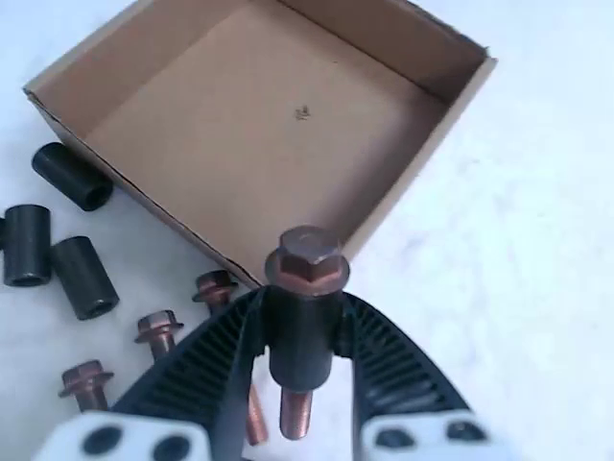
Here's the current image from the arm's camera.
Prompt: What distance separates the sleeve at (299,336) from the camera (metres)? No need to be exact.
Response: ~0.11 m

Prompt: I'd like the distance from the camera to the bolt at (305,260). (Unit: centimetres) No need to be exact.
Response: ~10 cm

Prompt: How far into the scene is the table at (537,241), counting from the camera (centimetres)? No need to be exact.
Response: ~23 cm

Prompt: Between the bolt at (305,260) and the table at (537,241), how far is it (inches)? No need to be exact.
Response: ~7 in

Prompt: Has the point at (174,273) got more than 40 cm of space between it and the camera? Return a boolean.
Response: False

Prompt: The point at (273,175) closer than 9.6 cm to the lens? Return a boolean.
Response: False

